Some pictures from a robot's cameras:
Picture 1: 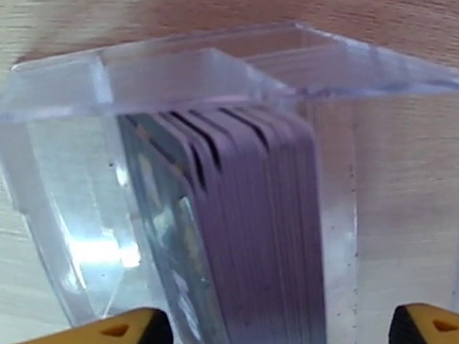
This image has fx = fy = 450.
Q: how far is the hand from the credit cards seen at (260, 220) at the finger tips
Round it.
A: 3 cm
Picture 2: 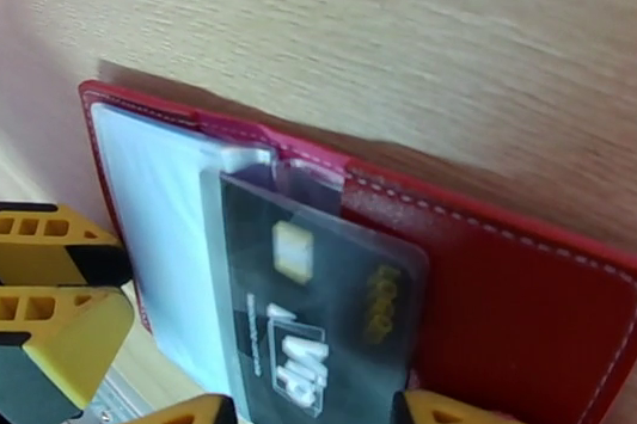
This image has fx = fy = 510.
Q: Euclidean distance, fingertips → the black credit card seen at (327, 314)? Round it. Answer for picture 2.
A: 2 cm
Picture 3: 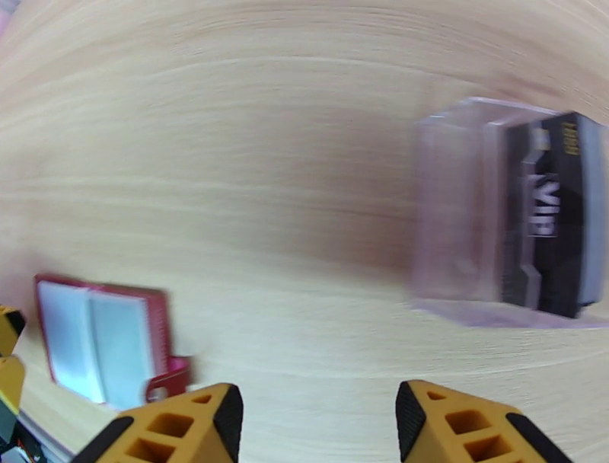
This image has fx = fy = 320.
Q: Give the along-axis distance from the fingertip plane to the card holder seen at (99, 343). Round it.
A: 7 cm
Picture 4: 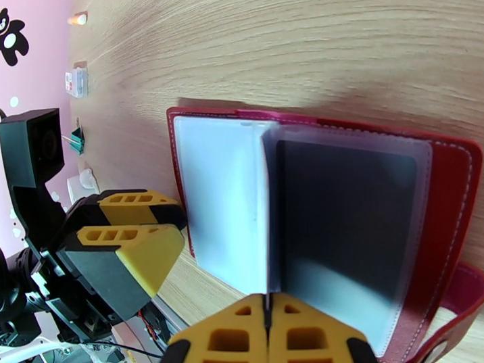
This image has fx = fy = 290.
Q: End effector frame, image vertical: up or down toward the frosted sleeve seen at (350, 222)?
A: up
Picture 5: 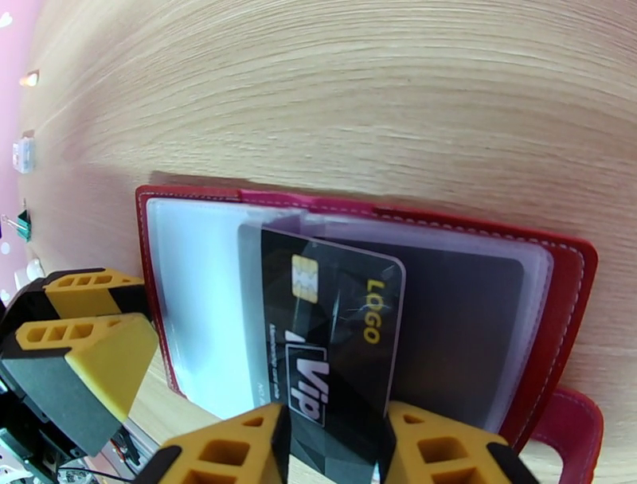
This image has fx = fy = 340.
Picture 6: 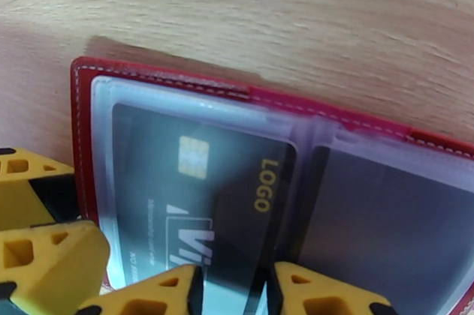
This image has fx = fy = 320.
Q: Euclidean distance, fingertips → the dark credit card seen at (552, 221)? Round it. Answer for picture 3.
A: 12 cm
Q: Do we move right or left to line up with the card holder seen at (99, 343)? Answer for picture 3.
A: left
